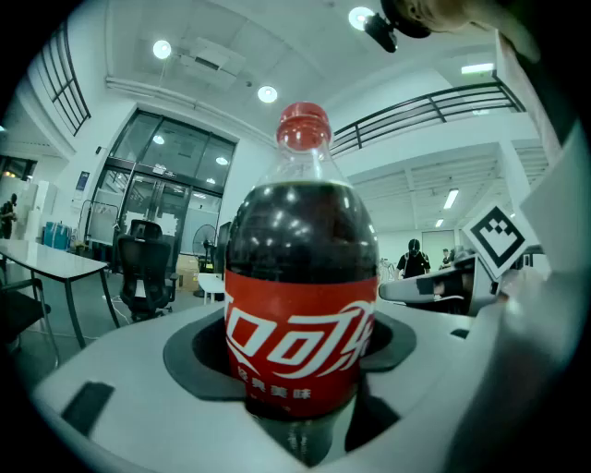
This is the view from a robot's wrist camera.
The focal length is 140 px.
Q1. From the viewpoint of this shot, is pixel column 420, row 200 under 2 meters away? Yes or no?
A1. no

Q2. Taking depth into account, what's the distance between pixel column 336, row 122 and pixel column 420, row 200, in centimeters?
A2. 298.5 centimeters

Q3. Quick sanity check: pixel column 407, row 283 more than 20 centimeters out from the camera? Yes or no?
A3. no

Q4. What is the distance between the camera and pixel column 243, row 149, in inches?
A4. 161.5 inches

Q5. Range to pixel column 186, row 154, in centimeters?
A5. 314.2 centimeters

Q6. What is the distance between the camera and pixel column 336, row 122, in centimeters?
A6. 288.4 centimeters

